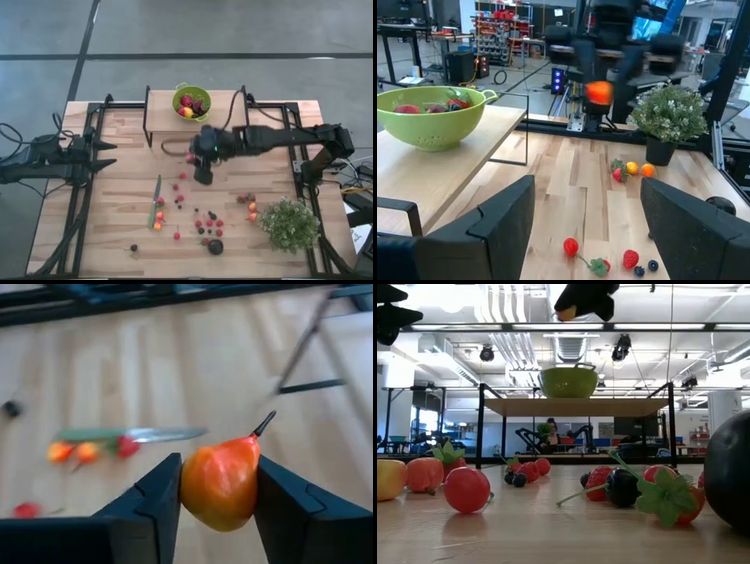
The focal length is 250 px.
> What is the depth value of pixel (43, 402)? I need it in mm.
412 mm
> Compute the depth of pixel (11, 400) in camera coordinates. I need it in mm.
416 mm
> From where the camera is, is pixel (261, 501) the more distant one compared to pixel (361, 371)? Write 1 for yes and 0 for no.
0
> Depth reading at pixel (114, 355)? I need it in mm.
446 mm
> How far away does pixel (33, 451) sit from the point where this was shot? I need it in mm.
376 mm
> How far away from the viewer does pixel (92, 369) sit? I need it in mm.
435 mm
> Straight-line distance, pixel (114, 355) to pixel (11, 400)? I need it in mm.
180 mm
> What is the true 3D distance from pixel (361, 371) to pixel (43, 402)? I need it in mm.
435 mm
